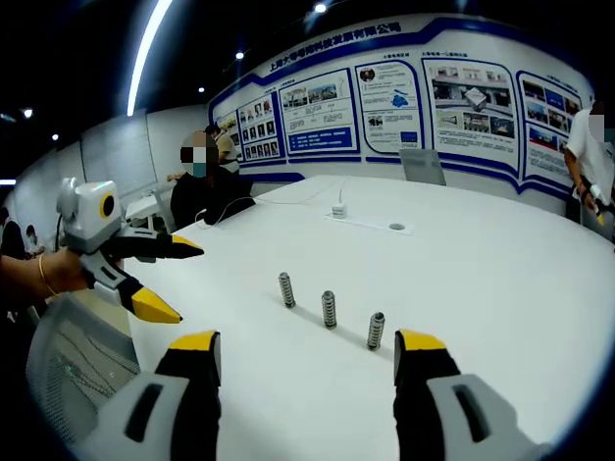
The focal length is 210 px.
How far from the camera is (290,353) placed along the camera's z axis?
8.61 inches

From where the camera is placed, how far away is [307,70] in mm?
2111

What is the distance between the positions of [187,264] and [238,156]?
394.2cm

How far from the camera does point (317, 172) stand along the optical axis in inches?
110.88

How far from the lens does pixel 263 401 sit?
15.8 centimetres

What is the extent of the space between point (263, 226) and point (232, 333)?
39.9cm

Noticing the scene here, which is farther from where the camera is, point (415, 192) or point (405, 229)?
point (415, 192)

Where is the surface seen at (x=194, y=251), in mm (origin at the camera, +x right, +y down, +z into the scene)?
(-149, 27, 242)

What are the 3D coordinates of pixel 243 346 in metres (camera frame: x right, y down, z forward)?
(-0.084, 0.152, 0.231)

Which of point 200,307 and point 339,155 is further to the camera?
point 339,155

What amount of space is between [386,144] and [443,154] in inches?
25.13

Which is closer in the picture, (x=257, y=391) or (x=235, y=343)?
(x=257, y=391)

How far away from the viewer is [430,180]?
126.2 cm

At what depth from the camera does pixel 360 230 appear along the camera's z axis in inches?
19.79

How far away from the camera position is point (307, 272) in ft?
1.23

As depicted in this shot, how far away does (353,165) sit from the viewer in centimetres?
240.1

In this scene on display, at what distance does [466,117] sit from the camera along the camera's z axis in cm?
128.1

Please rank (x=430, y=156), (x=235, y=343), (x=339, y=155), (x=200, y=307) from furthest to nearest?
(x=339, y=155), (x=430, y=156), (x=200, y=307), (x=235, y=343)

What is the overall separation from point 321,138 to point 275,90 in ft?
3.75

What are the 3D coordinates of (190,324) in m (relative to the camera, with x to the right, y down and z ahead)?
(-0.188, 0.149, 0.268)

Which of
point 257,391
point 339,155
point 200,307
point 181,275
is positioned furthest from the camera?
point 339,155

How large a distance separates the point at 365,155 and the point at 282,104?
4.843ft

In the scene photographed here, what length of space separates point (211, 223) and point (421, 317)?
0.70 meters
